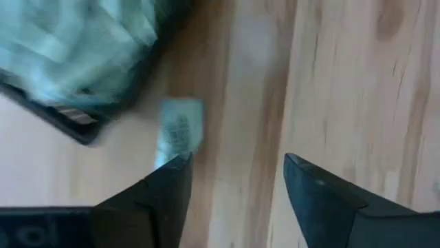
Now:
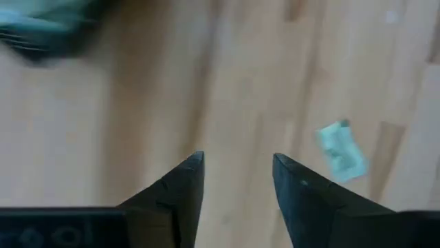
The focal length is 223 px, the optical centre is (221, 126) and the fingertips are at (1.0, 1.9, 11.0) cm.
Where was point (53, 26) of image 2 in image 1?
[101, 100]
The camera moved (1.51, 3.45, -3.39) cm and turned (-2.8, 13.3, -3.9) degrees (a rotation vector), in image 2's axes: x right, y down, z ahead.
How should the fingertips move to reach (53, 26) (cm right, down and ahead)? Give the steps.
In image 1: (101, 100)
Lens distortion: small
Without the rotation = (101, 100) rotated by (2.8, -13.3, 3.9) degrees = (25, 72)
Disparity in y = 72 - 26 = 46 px
Pixels from centre = 72 - 126 = -54 px
Depth = (focal length * move down - pixels from centre * move ahead) / disparity = (223 * 3.45 - (-54) * (-3.39)) / 46 = (769.35 - 183.06) / 46 = 586.29 / 46 = 12.7 cm
Right of the camera = (x - centre x) * depth / focal length = (53 - 221) * 12.7 / 223 = -9.6 cm
Down from the camera = (y - centre y) * depth / focal length = (26 - 126) * 12.7 / 223 = -5.7 cm
From the fingertips = (right, down, depth) - fingertips = (-9.6, -5.7, 12.7) - (1.0, 1.9, 11.0) = (-10.6, -7.6, 1.7) cm
Is that point where the fingertips would close? no
